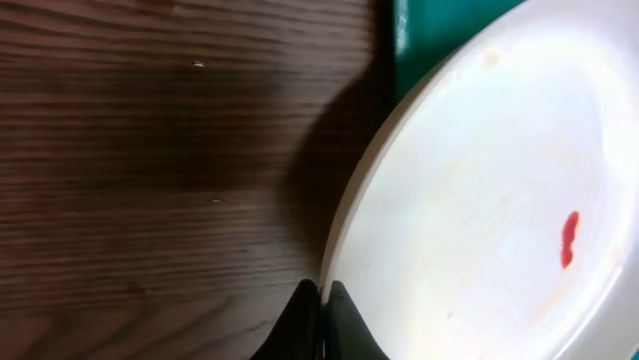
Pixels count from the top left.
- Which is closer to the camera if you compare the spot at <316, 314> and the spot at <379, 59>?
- The spot at <316, 314> is closer.
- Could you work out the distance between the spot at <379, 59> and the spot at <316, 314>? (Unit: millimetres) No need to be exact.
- About 92 mm apart.
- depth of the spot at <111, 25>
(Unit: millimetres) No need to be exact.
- It's roughly 102 mm from the lens.
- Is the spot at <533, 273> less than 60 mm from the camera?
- no
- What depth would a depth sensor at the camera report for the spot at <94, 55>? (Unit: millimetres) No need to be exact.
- Somewhere near 103 mm.
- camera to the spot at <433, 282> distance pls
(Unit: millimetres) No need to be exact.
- Roughly 113 mm.
